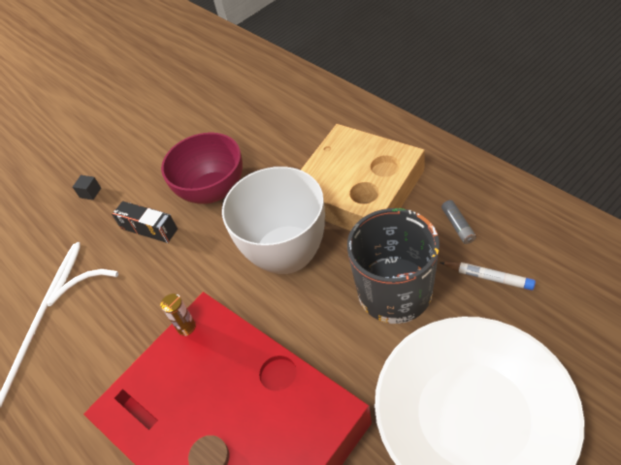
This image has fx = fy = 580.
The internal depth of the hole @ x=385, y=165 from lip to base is 11 millimetres.
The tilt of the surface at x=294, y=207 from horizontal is 71 degrees.
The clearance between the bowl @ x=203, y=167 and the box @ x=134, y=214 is 23 millimetres.
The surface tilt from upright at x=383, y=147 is 90 degrees.
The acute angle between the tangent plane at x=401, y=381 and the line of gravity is 55 degrees.
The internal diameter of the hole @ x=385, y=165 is 32 millimetres.
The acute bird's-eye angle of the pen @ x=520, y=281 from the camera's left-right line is 22 degrees.
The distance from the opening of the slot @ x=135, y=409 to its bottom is 18 millimetres.
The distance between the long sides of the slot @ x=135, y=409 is 10 millimetres.
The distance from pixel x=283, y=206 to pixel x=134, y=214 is 166 millimetres.
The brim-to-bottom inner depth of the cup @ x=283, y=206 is 73 millimetres.
